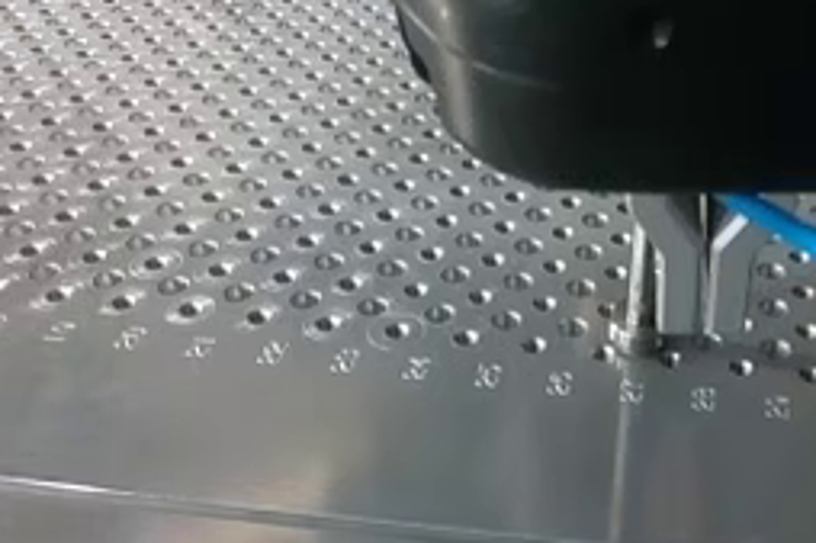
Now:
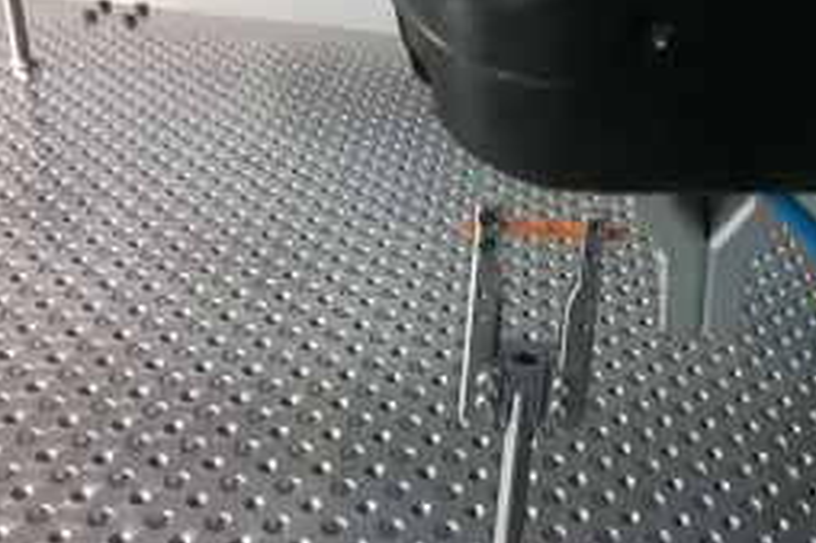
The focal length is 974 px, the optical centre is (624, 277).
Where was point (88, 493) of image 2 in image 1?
[245, 171]
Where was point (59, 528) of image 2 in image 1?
[216, 196]
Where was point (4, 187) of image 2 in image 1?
out of view
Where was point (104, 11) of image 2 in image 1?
out of view
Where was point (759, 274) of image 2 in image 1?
out of view
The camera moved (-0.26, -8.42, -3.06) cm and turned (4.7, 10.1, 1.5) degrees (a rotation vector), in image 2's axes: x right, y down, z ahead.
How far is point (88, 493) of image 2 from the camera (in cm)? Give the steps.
In image 1: (245, 171)
Lens distortion: small
With the camera's turn undone = (245, 171) rotated by (-4.7, -10.1, -1.5) degrees = (31, 259)
Parallax in y = 259 - 493 = -234 px
Pixels from centre = 259 - 277 = -18 px
Depth = (focal length × move down - pixels from centre × move ahead) / parallax = (974 × (-8.42) - (-18) × (-3.06)) / (-234) = (-8201.08 - 55.08) / (-234) = -8256.16 / (-234) = 35.3 cm
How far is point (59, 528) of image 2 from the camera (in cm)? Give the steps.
In image 1: (216, 196)
Lens distortion: small
With the camera's turn undone = (216, 196) rotated by (-4.7, -10.1, -1.5) degrees = (-4, 286)
Parallax in y = 286 - 528 = -242 px
Pixels from centre = 286 - 277 = 9 px
Depth = (focal length × move down - pixels from centre × move ahead) / parallax = (974 × (-8.42) - 9 × (-3.06)) / (-242) = (-8201.08 - (-27.54)) / (-242) = -8173.54 / (-242) = 33.8 cm
